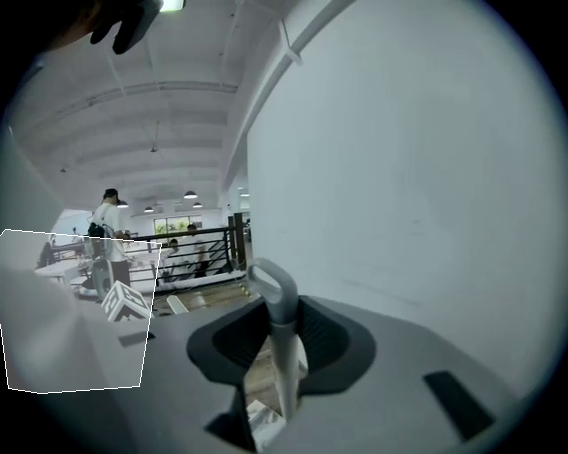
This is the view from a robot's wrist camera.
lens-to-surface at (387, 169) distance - 286 millimeters
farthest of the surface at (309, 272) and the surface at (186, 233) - The surface at (186, 233)
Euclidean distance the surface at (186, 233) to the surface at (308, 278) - 2302 millimeters
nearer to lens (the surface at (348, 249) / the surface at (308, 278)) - The surface at (348, 249)
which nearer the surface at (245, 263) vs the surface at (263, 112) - The surface at (263, 112)
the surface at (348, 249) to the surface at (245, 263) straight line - 2455 millimeters
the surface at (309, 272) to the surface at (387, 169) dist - 520 millimeters
